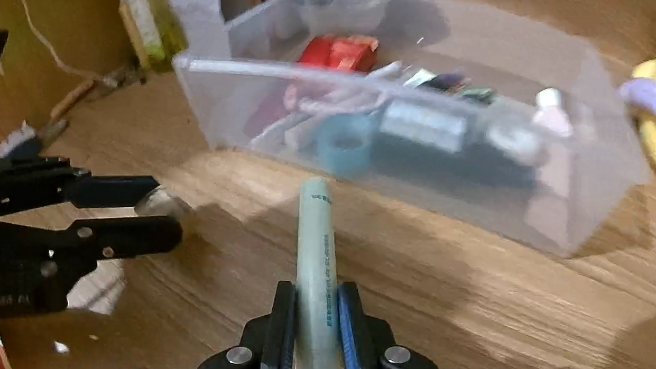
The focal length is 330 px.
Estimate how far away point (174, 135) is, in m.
0.258
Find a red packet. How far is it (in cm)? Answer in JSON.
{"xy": [340, 52], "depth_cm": 24.9}
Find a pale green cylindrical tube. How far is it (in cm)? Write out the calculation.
Location: (316, 285)
Endpoints: (298, 296), (337, 296)
Size in the image = 337 - 298 = 39 px
Physical size: about 1.4 cm
Depth = focal length * physical size / size in the image = 330 * 1.4 / 39 = 11.8 cm
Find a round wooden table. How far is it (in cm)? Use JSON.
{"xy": [504, 338], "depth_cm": 12.5}
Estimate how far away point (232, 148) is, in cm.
22.9
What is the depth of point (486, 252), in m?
0.154
